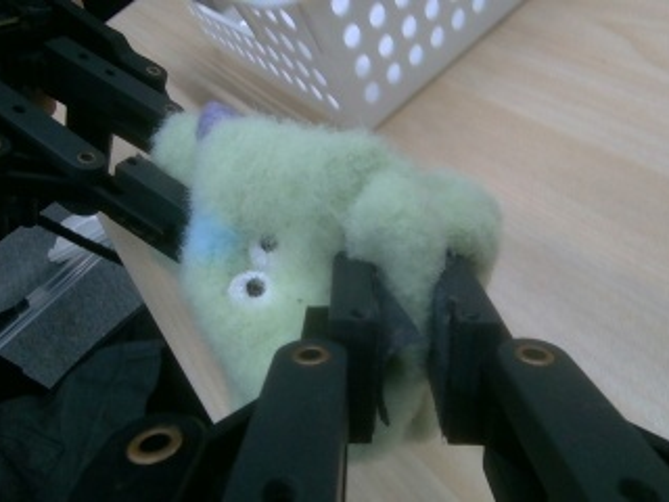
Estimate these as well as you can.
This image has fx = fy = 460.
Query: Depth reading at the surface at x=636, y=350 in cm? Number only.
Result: 13.9
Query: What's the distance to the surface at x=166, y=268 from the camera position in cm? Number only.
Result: 24.6
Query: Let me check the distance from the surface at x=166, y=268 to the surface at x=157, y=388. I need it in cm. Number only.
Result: 9.0
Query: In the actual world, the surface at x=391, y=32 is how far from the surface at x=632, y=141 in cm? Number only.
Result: 11.2
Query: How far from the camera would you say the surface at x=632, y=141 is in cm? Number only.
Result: 17.7
